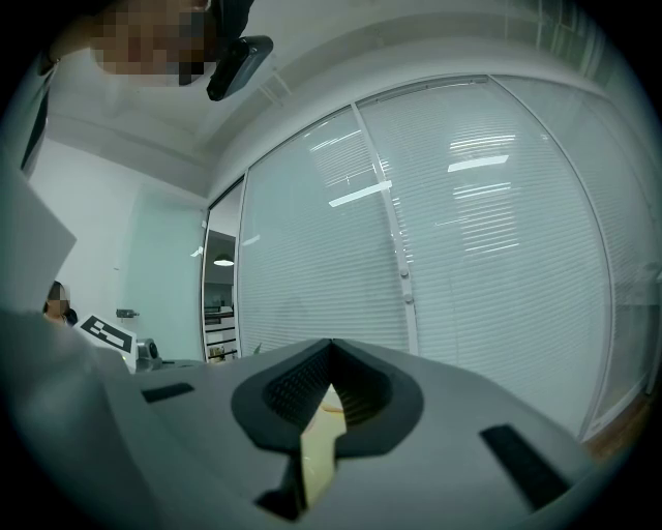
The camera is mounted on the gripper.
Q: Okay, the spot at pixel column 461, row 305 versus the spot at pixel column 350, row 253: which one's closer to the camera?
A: In the comparison between the spot at pixel column 461, row 305 and the spot at pixel column 350, row 253, the closer to the camera is the spot at pixel column 461, row 305.
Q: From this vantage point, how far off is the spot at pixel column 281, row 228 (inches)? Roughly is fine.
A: The z-distance from the camera to the spot at pixel column 281, row 228 is 32 in.
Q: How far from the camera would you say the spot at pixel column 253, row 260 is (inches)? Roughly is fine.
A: The estimated depth of the spot at pixel column 253, row 260 from the camera is 35 in.
